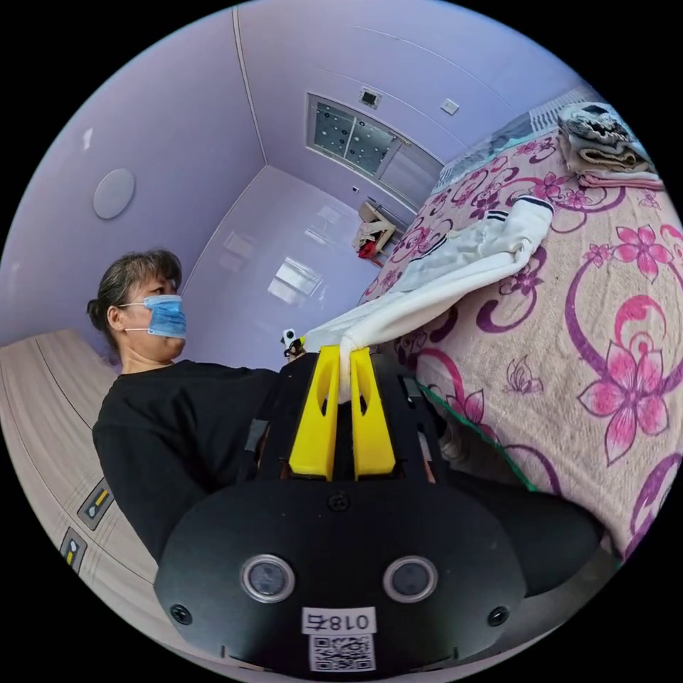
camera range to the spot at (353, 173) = 165 centimetres
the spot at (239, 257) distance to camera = 229 centimetres
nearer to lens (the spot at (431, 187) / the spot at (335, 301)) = the spot at (431, 187)
